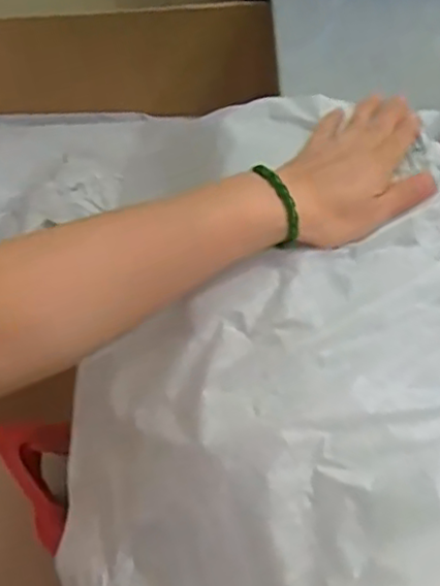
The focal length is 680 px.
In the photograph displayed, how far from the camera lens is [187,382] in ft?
1.28

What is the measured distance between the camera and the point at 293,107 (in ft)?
1.63

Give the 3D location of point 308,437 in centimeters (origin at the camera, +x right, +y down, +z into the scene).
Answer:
(4.5, 7.3, 35.6)

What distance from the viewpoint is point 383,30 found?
0.61 m

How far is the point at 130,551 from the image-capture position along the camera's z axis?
38.9 centimetres

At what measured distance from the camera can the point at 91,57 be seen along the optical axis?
0.87 m

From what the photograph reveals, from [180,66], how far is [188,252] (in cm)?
56.3

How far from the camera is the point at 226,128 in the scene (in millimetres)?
515

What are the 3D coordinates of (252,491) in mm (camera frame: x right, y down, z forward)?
(17, 97, 355)

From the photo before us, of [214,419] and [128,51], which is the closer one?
[214,419]

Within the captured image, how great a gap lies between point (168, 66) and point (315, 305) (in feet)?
1.92

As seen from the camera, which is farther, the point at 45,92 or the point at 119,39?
the point at 45,92

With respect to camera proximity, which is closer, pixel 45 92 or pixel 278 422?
pixel 278 422

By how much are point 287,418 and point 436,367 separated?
0.09 meters

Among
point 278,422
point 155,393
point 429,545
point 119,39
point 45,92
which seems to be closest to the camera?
point 429,545

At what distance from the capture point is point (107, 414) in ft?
1.39

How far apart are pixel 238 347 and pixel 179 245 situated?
66 mm

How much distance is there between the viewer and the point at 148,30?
31.77 inches

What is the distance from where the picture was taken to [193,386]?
38.7 cm

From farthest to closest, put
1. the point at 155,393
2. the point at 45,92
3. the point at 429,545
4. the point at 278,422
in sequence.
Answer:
the point at 45,92 → the point at 155,393 → the point at 278,422 → the point at 429,545

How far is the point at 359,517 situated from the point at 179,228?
0.576 feet

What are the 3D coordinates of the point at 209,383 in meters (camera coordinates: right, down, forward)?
(-0.005, 0.048, 0.382)

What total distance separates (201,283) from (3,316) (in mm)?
109
